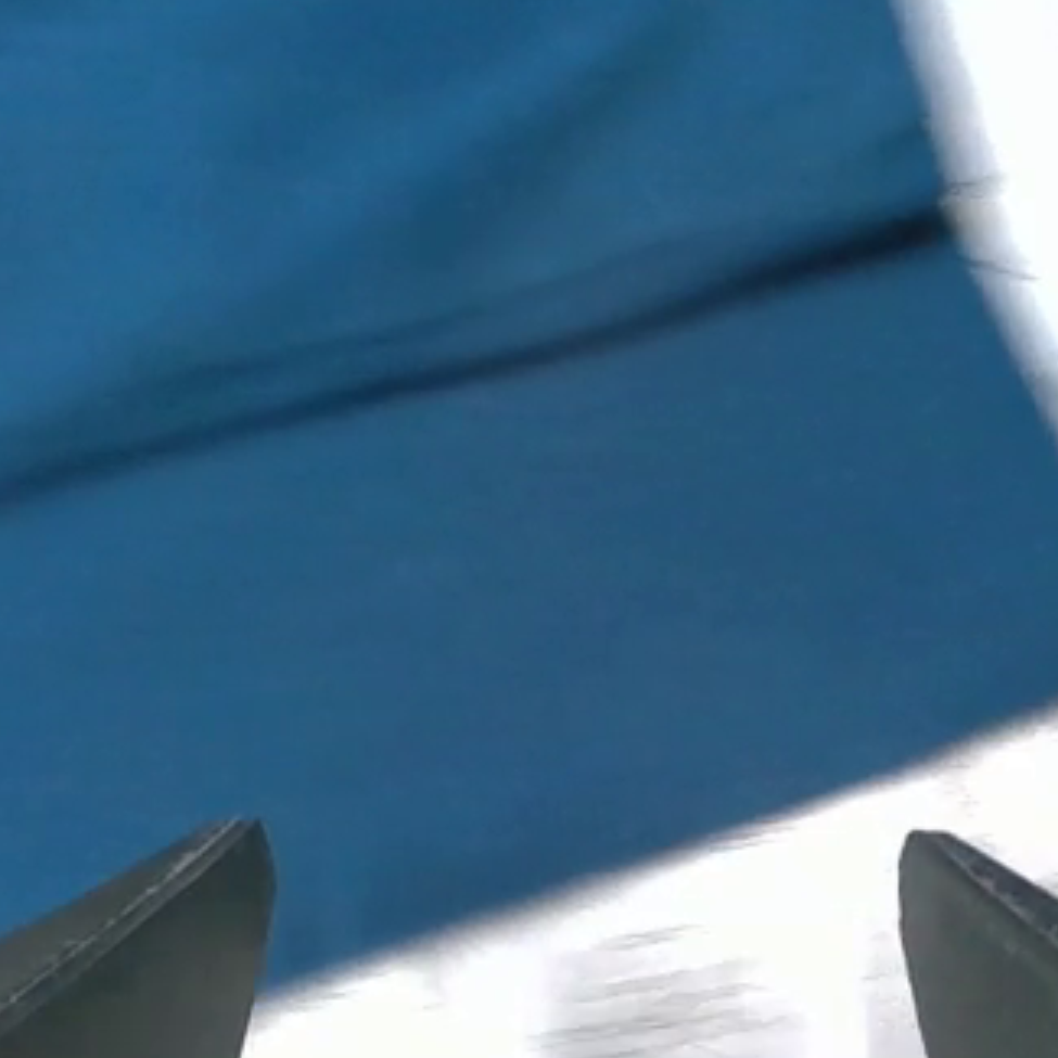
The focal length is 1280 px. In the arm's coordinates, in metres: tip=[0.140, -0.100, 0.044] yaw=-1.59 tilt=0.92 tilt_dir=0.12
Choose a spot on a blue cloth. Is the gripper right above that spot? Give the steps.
Blue cloth: at (392, 382)
Going straight down, the gripper lands at: (627, 833)
Offset right in the picture ≈ -0.035 m
Offset up in the picture ≈ 0.066 m
Picture right, in the arm's axes = (cos(yaw), sin(yaw)) = (cos(-1.59), sin(-1.59)) = (-0.019, -1.000)
Picture up, in the arm's axes = (-sin(yaw), cos(yaw)) = (1.000, -0.019)
Move = offset right * picture right + offset up * picture up = -0.035 * (-0.019, -1.000) + 0.066 * (1.000, -0.019) = (0.067, 0.034) m
New position = tip + move = (0.140, -0.100) + (0.067, 0.034) = (0.207, -0.066) m
Distance to move = sqrt(0.067^2 + 0.034^2) = 0.075 m
Lined up (within 0.02 m)? 0.075 >= 0.02, so no
